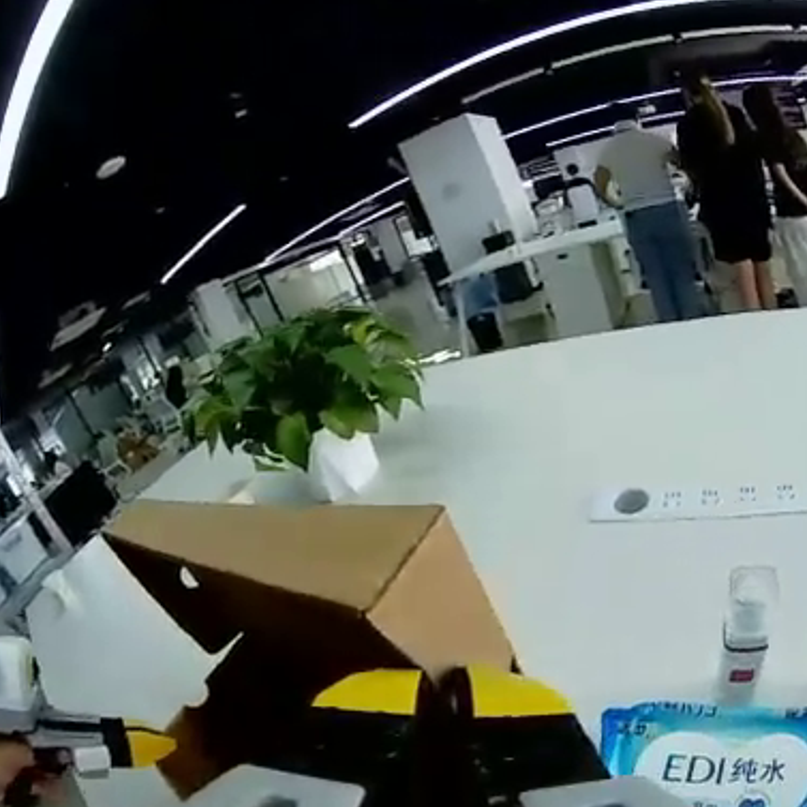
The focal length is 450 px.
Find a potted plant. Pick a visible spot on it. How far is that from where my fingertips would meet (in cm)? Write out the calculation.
Where the fingertips would meet: at (479, 636), depth ~ 12.8 cm
Potted plant: at (294, 399), depth ~ 60.3 cm
Forward = object depth - fingertip depth = 60.3 - 12.8 = 47.5 cm
Right of the fingertips ~ -21.6 cm
Down from the fingertips ~ -13.0 cm
Distance = sqrt(forward**2 + right**2 + down**2) = sqrt(47.5**2 + (-21.6)**2 + (-13.0)**2) = 53.8 cm
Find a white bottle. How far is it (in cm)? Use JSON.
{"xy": [752, 585], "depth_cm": 18.3}
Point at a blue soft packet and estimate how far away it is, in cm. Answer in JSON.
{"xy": [733, 780], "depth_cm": 15.9}
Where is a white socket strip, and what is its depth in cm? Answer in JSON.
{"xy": [790, 495], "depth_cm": 35.0}
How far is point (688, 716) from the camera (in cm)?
20.9
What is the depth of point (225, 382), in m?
0.557
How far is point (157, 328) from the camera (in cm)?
542.7
